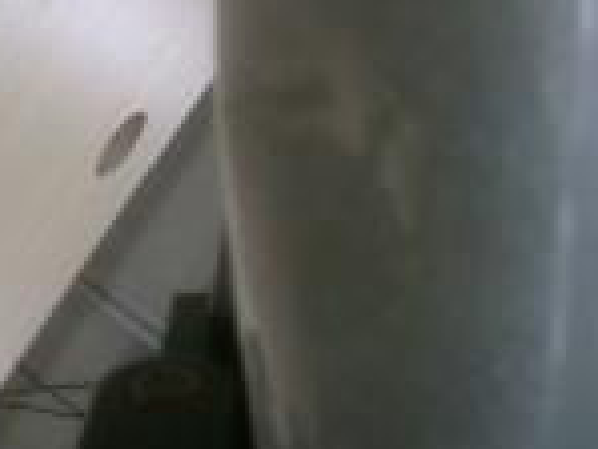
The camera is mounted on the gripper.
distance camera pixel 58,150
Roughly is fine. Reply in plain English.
Pixel 58,150 is at a depth of 493 mm.
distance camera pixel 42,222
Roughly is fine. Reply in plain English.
Pixel 42,222 is at a depth of 548 mm.
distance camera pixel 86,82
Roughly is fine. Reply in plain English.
Pixel 86,82 is at a depth of 466 mm.
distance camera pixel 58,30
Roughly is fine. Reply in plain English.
Pixel 58,30 is at a depth of 400 mm.
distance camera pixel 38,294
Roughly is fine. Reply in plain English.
Pixel 38,294 is at a depth of 638 mm.
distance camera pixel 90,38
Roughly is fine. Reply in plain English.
Pixel 90,38 is at a depth of 436 mm.
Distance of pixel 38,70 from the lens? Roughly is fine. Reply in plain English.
The depth of pixel 38,70 is 409 mm.
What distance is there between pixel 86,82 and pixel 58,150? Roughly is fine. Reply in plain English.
In the real scene, pixel 86,82 and pixel 58,150 are separated by 49 mm, point to point.
